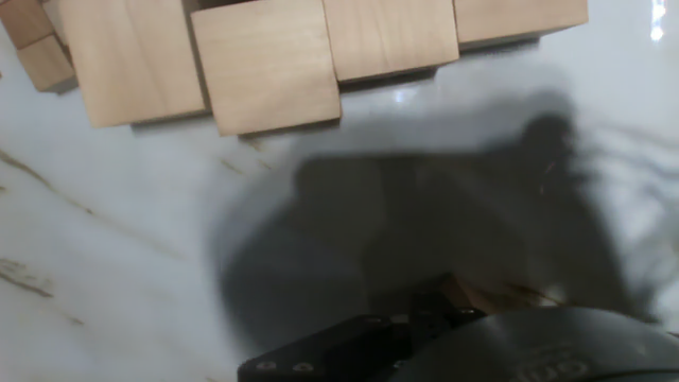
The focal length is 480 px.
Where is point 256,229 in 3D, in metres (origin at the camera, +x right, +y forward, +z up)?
(-0.047, 0.248, -0.019)

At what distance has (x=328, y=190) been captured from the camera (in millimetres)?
244

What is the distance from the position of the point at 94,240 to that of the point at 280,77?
0.141 m

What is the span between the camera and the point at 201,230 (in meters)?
0.248

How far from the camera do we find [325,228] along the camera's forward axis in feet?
0.812

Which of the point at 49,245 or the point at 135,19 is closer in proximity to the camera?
the point at 135,19

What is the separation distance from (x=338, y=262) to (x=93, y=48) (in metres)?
0.146

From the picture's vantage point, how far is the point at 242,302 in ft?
0.839

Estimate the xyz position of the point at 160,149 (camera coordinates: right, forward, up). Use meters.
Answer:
(-0.093, 0.241, 0.022)

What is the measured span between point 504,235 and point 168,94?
173 mm

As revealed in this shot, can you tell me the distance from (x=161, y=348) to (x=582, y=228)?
231 millimetres

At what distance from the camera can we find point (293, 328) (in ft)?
0.847

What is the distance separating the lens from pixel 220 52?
0.184 metres

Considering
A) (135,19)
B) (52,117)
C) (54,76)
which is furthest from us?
(52,117)

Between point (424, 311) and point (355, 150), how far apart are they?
119 millimetres

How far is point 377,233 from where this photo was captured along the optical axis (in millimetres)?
248

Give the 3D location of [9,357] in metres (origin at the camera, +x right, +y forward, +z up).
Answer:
(-0.186, 0.264, -0.090)

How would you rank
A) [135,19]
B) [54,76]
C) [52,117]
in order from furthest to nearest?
[52,117] > [54,76] > [135,19]

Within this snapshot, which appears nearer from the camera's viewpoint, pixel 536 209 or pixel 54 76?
pixel 54 76

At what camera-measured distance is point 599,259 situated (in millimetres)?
249

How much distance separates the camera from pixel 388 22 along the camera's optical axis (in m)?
0.182

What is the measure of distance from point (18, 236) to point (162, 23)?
149mm

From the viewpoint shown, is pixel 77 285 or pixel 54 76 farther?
pixel 77 285
